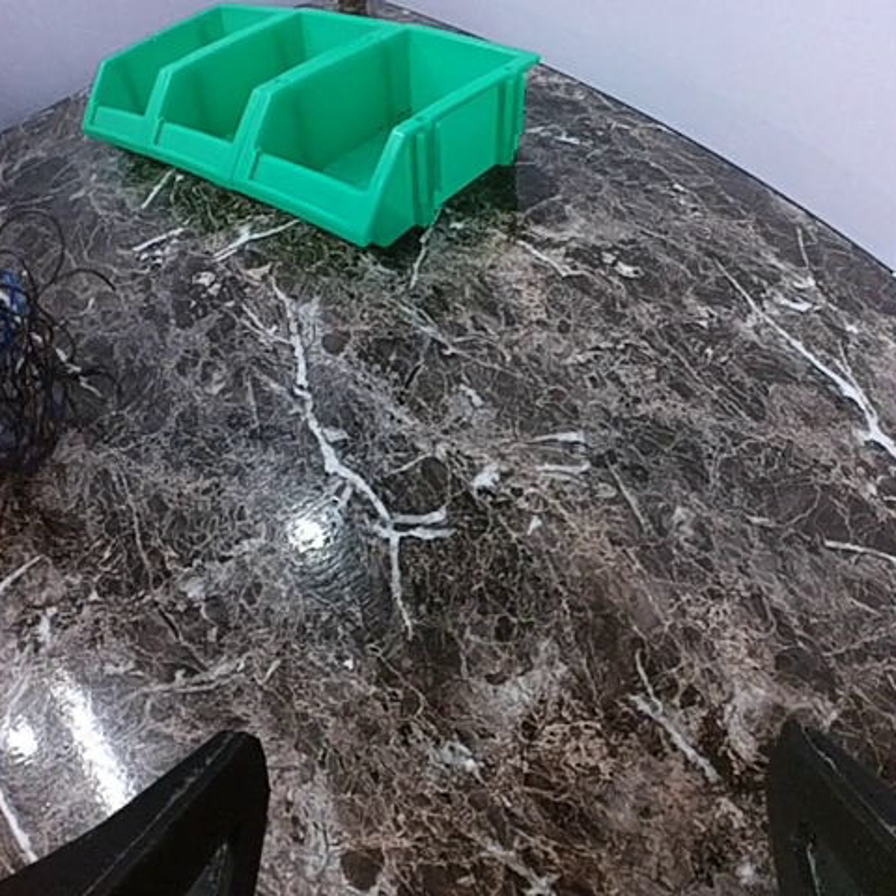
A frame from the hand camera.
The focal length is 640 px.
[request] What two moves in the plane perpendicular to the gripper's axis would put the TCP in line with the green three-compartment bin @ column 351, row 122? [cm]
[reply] Left by 11.9 centimetres, up by 12.3 centimetres.
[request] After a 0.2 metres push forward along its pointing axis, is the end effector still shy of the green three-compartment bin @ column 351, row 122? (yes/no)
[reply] Yes.
